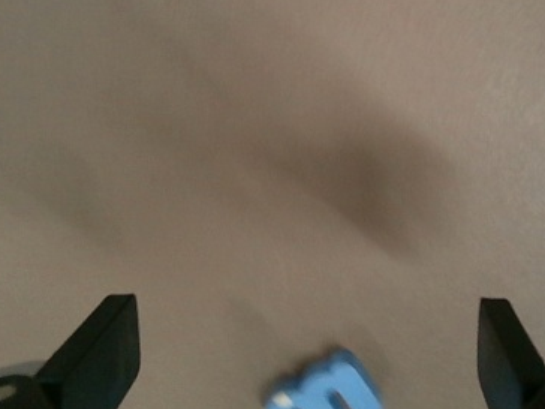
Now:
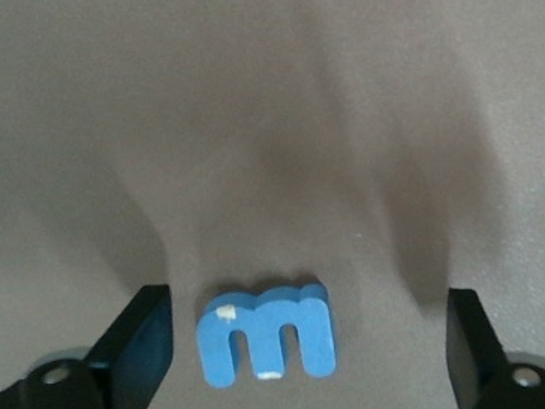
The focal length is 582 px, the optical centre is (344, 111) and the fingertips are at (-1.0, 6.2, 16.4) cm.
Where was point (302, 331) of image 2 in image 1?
[344, 393]
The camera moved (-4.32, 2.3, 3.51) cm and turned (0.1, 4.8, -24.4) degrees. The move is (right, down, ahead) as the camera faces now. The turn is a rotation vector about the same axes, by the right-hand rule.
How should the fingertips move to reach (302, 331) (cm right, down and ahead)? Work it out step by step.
In image 1: (344, 393)
Lens distortion: small
Corrected for the turn = (344, 393) rotated by (-0.1, -4.8, 24.4) degrees = (178, 362)
Shift in x = 178 − 302 = -124 px
Pixels from centre = 178 − 344 = -166 px
Depth = (focal length × move right − pixels from centre × move ahead) ÷ shift = (582 × (-4.32) − (-166) × 3.51) ÷ (-124) = (-2514.24 − (-582.66)) ÷ (-124) = -1931.58 ÷ (-124) = 15.6 cm
Right of the camera = (x − centre x) × depth ÷ focal length = (302 − 344) × 15.6 ÷ 582 = -1.1 cm
Down from the camera = (y − centre y) × depth ÷ focal length = (331 − 111) × 15.6 ÷ 582 = 5.9 cm
Offset = (right, down, depth) − fingertips = (-1.1, 5.9, 15.6) − (-1.0, 6.2, 16.4) = (-0.1, -0.3, -0.8) cm
Would the fingertips close on that exact spot? yes
